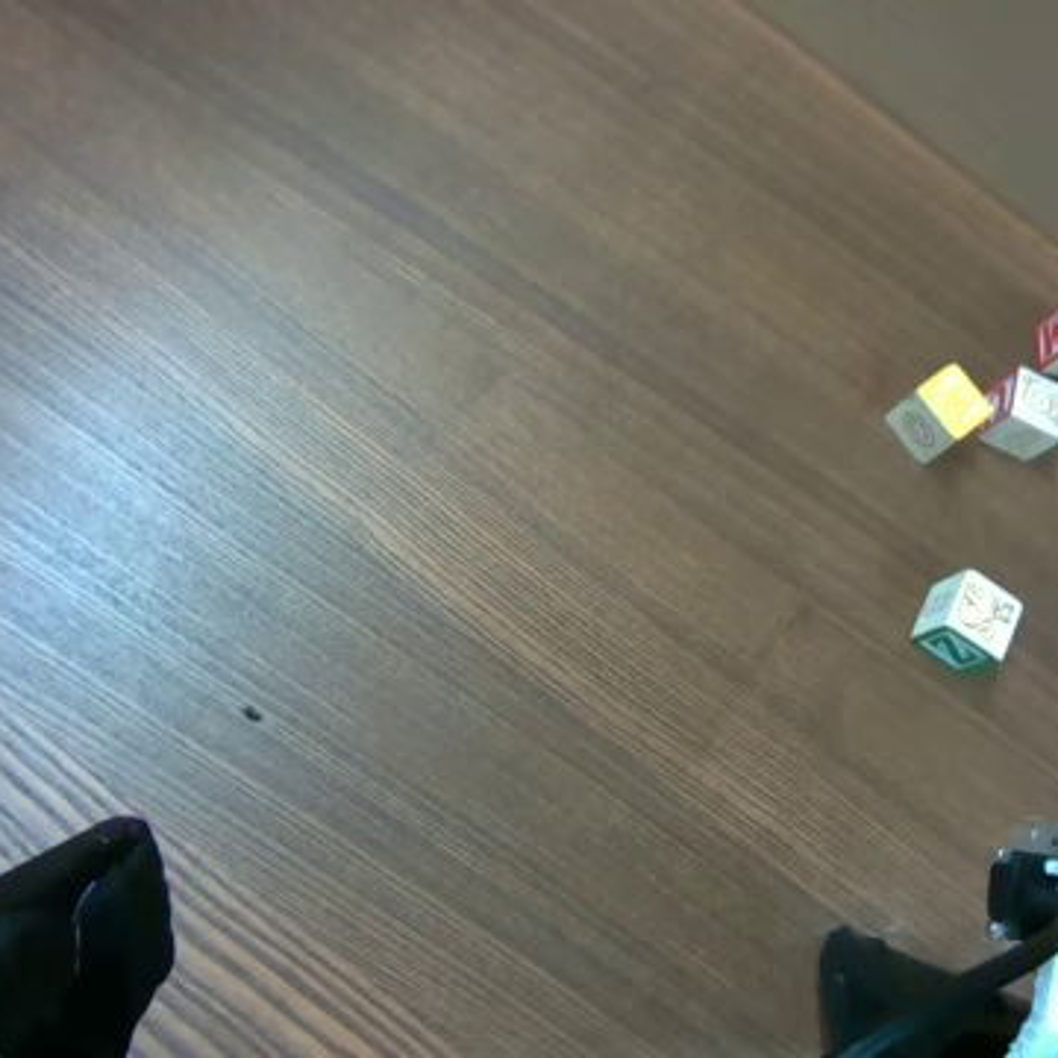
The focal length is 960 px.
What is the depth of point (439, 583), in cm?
37.5
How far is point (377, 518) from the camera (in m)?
0.377
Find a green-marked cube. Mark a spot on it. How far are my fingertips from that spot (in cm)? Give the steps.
Where the fingertips would meet: pixel (624, 869), depth ~ 9.5 cm
Green-marked cube: pixel (971, 621), depth ~ 40.1 cm
Forward = object depth - fingertip depth = 40.1 - 9.5 = 30.6 cm
Right of the fingertips ~ 14.3 cm
Down from the fingertips ~ 0.4 cm
Total distance = sqrt(forward**2 + right**2 + down**2) = sqrt(30.6**2 + 14.3**2 + 0.4**2) = 33.8 cm
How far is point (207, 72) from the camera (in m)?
0.425
